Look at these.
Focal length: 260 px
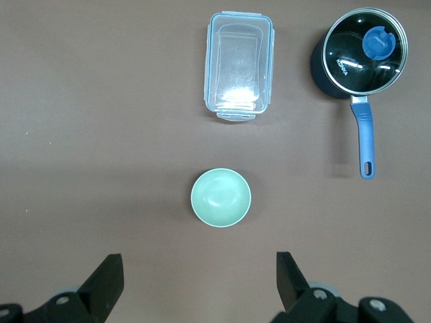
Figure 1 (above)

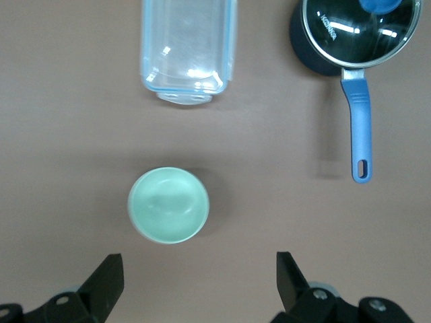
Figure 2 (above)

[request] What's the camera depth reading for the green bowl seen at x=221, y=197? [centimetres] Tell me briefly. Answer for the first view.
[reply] About 63.1 cm from the camera.
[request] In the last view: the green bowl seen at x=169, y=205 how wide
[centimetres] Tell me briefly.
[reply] Maybe 14.2 cm.
